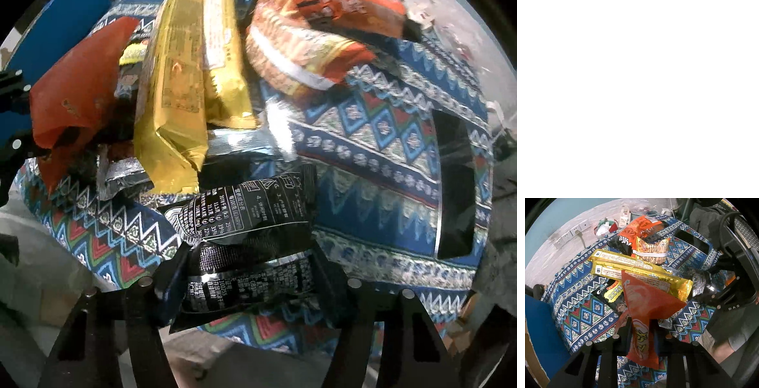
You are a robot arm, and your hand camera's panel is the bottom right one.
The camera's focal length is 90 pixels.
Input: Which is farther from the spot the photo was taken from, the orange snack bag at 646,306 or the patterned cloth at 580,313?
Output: patterned cloth
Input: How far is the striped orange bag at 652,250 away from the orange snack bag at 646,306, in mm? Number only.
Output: 133
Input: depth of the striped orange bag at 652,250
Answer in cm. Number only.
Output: 17.3
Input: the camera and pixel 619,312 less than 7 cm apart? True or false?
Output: False.
